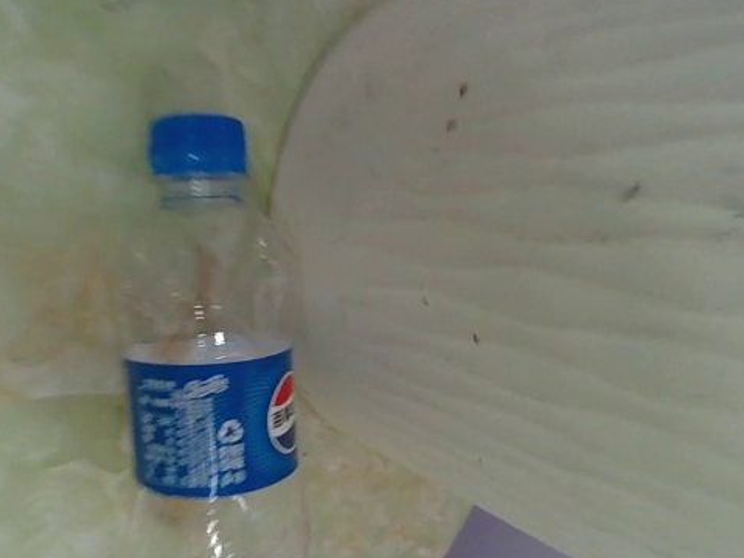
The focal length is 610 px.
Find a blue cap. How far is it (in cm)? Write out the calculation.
Location: (190, 143)
Edge pixels: (149, 144), (244, 144)
Apparent size = 244 - 149 = 95 px
Physical size ~ 2.9 cm
Depth = focal length * physical size / apparent size = 610 * 2.9 / 95 = 18.6 cm
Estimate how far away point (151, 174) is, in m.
0.204
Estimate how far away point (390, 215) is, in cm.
19.6
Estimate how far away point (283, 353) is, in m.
0.188
